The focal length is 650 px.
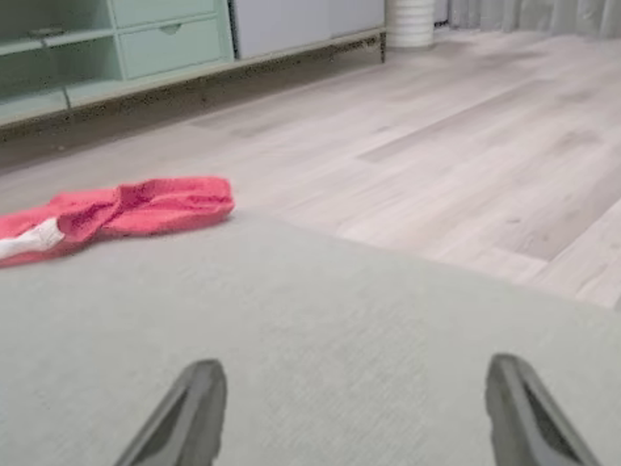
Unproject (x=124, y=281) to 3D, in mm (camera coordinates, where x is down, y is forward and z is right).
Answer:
(35, 457, -129)

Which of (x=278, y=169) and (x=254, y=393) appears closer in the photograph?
(x=254, y=393)

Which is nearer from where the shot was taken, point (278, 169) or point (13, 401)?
point (13, 401)

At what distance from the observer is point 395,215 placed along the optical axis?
1489mm

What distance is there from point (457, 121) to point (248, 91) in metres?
0.967

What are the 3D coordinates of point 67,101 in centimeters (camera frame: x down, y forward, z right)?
(-38.2, 203.0, -71.9)

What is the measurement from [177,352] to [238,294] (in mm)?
73

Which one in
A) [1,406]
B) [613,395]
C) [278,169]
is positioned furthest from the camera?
[278,169]

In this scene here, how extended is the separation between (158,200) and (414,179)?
1.220 meters

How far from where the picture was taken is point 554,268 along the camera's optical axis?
1194 mm

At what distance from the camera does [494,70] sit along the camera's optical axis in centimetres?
289.7

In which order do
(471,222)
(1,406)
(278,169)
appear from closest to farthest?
(1,406) → (471,222) → (278,169)

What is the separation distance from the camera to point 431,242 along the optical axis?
4.436ft

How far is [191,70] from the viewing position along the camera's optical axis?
7.685 feet

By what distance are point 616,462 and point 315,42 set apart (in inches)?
104.28

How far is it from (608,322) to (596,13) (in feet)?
11.798

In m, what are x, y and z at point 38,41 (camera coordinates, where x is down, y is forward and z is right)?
(-0.540, 1.975, -0.774)

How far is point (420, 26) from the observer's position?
11.036 feet

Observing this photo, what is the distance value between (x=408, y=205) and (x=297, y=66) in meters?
1.828

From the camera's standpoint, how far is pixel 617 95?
237.9cm

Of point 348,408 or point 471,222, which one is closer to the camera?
point 348,408

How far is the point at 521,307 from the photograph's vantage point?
393 millimetres

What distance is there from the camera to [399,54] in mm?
3314
